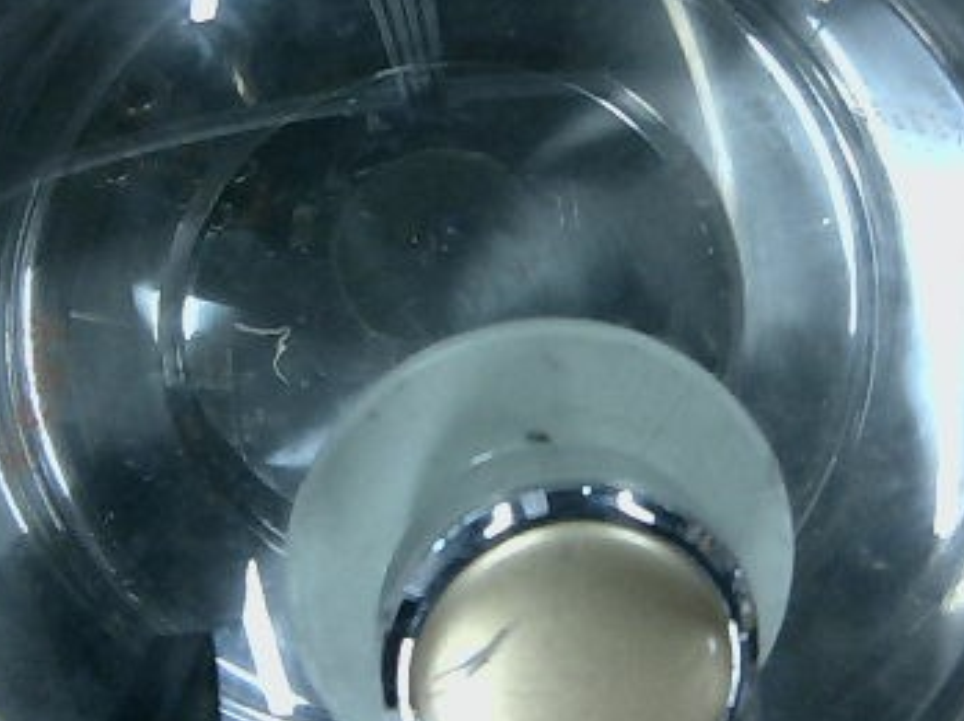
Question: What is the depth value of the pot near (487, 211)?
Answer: approximately 0.293 m

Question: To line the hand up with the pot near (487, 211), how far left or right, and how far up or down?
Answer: left: 0.015 m, then up: 0.041 m

